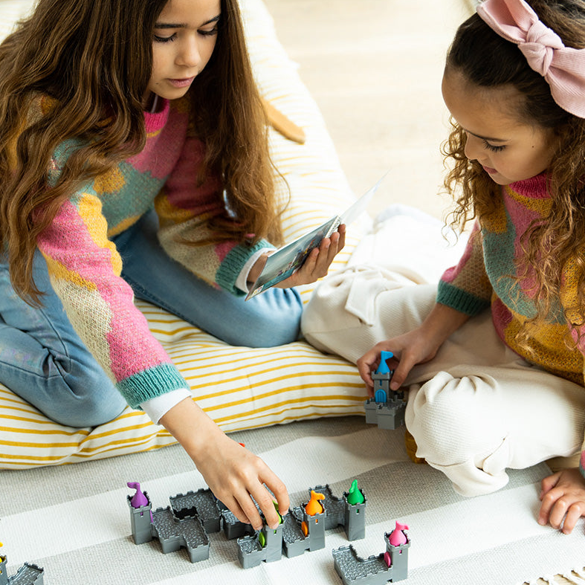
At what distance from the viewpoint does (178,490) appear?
1.25m

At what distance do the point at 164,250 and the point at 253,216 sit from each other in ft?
0.58

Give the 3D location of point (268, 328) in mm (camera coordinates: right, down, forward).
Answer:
(-35, 52, 1407)

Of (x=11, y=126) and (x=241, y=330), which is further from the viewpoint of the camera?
(x=241, y=330)

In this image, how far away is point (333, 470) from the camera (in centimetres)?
128

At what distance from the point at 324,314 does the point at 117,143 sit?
0.42 m

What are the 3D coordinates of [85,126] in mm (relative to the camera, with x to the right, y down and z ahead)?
(-239, -191, 1099)

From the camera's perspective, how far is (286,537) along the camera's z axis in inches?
45.5

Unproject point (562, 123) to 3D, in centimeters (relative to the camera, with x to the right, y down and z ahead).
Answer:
(28, -17, 96)

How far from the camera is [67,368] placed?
1277 millimetres

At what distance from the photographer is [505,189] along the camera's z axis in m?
1.14

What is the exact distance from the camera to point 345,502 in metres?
1.17

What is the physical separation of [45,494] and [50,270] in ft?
1.00

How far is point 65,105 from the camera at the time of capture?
1101mm

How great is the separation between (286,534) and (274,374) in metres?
0.25

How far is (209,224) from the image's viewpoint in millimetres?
1374

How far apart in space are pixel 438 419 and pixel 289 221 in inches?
21.8

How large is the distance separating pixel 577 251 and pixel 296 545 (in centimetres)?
48

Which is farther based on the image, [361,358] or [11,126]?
[361,358]

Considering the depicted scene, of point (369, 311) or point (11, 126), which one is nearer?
point (11, 126)

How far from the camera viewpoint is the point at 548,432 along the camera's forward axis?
1.19m
